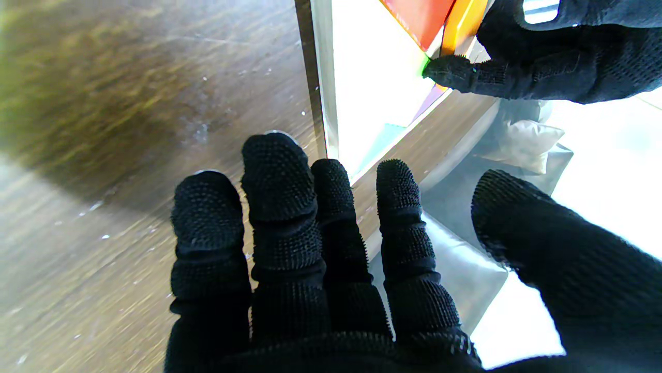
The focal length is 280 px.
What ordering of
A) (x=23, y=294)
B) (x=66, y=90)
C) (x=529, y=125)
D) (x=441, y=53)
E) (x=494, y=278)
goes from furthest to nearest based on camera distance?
(x=529, y=125) → (x=494, y=278) → (x=441, y=53) → (x=23, y=294) → (x=66, y=90)

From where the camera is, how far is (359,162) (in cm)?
20.4

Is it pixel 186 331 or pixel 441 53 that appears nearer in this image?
pixel 186 331

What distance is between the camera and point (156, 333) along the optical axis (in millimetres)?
155

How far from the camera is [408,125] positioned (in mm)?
239

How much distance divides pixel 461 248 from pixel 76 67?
0.52 m

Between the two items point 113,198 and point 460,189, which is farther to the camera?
point 460,189

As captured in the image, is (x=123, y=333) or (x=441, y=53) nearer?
(x=123, y=333)

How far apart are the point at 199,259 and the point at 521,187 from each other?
0.290 feet

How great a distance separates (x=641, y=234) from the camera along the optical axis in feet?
1.82

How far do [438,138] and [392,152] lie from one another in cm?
17.0

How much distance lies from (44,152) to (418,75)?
18.8cm

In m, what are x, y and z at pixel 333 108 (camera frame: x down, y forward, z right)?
(-0.038, 0.141, -0.002)

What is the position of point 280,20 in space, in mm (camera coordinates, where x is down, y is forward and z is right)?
(-56, 96, -20)

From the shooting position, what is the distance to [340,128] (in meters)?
0.15

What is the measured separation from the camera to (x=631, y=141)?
0.68 metres

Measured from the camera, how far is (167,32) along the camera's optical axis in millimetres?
73

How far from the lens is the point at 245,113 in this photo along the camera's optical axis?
0.360 feet

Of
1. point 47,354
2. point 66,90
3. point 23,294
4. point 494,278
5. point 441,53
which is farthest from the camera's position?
point 494,278

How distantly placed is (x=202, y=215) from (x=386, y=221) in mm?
72

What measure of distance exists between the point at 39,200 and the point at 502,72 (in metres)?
0.21

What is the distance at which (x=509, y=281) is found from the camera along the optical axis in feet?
1.56

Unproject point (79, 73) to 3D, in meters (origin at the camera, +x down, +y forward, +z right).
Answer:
(-0.025, 0.064, -0.059)
